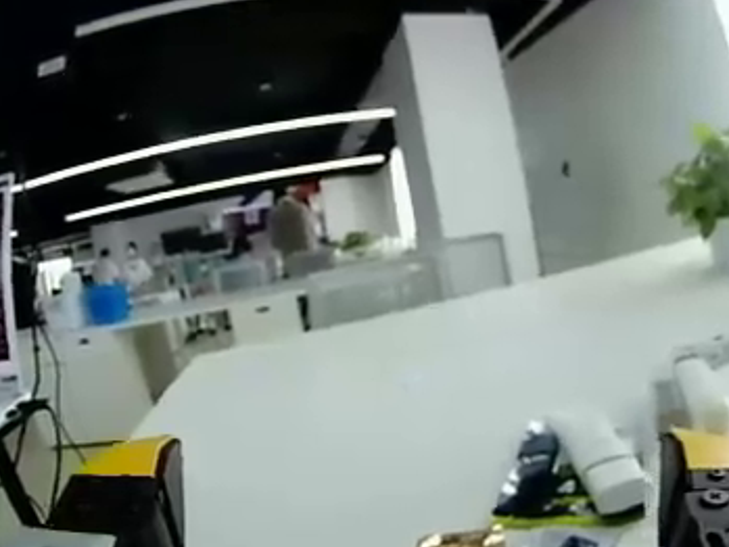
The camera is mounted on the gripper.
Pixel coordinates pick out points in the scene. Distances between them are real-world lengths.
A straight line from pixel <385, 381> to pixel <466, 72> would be 2.65 m long.
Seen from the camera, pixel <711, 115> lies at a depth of 1.73 m.
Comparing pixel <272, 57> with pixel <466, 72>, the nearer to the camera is pixel <466, 72>.
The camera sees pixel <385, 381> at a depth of 0.68 m.
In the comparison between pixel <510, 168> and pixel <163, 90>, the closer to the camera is pixel <510, 168>.
